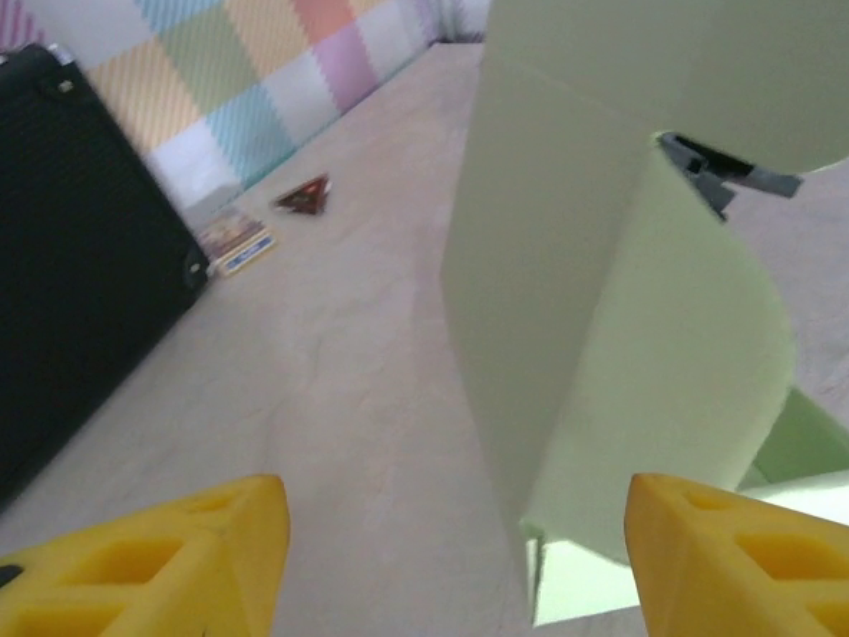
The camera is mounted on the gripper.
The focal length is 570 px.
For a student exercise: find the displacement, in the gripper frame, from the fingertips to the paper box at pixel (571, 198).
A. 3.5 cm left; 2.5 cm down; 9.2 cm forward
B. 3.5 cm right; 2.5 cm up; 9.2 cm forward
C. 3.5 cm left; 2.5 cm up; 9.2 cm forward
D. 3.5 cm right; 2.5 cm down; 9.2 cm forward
B. 3.5 cm right; 2.5 cm up; 9.2 cm forward
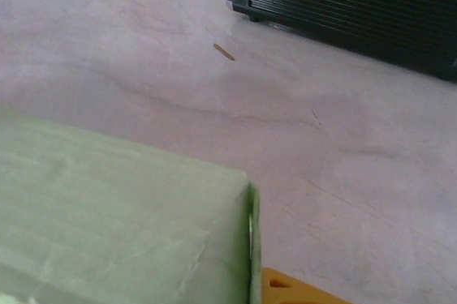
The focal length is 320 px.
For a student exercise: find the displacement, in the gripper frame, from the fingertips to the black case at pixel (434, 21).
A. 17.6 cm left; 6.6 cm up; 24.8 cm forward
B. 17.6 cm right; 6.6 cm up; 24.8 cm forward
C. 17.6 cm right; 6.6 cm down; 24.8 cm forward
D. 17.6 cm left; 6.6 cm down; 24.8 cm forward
B. 17.6 cm right; 6.6 cm up; 24.8 cm forward
